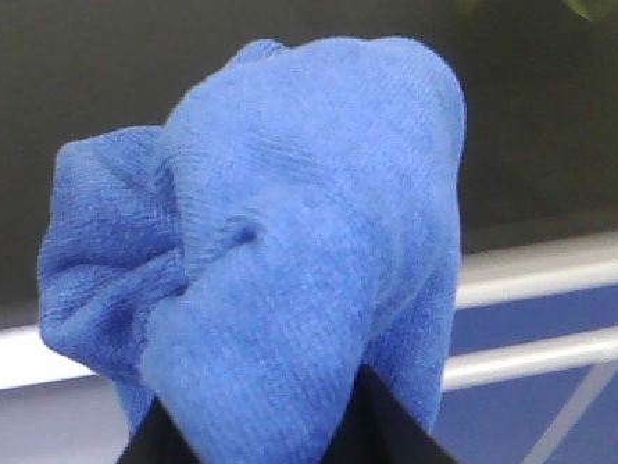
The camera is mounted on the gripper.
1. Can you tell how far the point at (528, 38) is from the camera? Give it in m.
The point at (528, 38) appears at a camera distance of 0.605 meters.
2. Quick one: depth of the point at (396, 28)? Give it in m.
The range from the camera to the point at (396, 28) is 0.607 meters.
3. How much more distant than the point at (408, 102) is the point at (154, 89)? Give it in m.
Taking the point at (408, 102) as the reference, the point at (154, 89) is farther away by 0.428 meters.
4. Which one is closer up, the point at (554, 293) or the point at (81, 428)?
Depth-wise, of the point at (554, 293) and the point at (81, 428), the nearer is the point at (554, 293).
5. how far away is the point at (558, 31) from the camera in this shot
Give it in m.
In camera coordinates, the point at (558, 31) has a depth of 0.612 meters.
